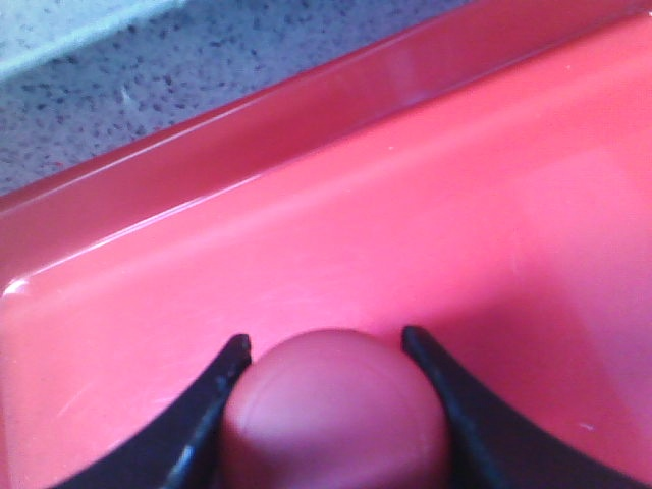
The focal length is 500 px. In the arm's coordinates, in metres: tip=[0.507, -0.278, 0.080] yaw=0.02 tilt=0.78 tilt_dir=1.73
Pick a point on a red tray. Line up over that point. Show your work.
Red tray: at (479, 213)
Where the gripper would land: (335, 370)
Gap right in the picture ~ 0.046 m
Gap up in the picture ~ 0.058 m
Picture right, in the arm's axes = (cos(yaw), sin(yaw)) = (cos(0.02), sin(0.02)) = (1.000, 0.020)
Picture up, in the arm's axes = (-sin(yaw), cos(yaw)) = (-0.020, 1.000)
Move = gap right * picture right + gap up * picture up = 0.046 * (1.000, 0.020) + 0.058 * (-0.020, 1.000) = (0.045, 0.059) m
New position = tip + move = (0.507, -0.278) + (0.045, 0.059) = (0.552, -0.219) m
Distance to move = sqrt(0.045**2 + 0.059**2) = 0.074 m
Lined up before the move (within 0.02 m)? 0.074 >= 0.02, so no
